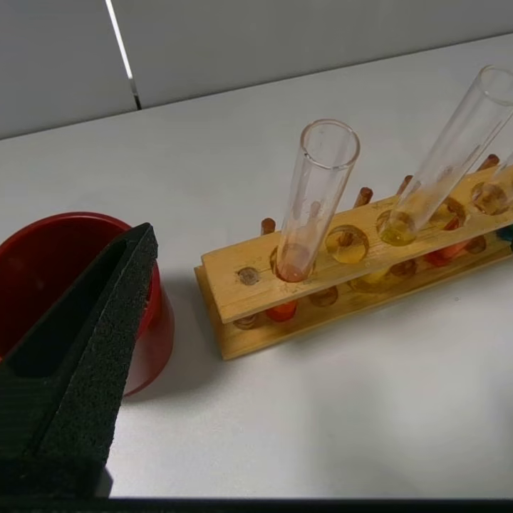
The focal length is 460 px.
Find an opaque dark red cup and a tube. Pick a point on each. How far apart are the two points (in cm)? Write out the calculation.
Opaque dark red cup: at (33, 266), depth ≈ 23.3 cm
Tube: at (499, 90), depth ≈ 15.5 cm
Gap in the image plane ≈ 21.2 cm
Depth gap = 23.3 − 15.5 = 7.8 cm
Straight-line distance = √(gap in the image plane² + depth gap²) = √(21.2² + 7.8²) = 22.6 cm
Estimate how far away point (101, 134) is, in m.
0.361
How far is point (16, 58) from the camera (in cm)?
29.9
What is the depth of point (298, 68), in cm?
40.1
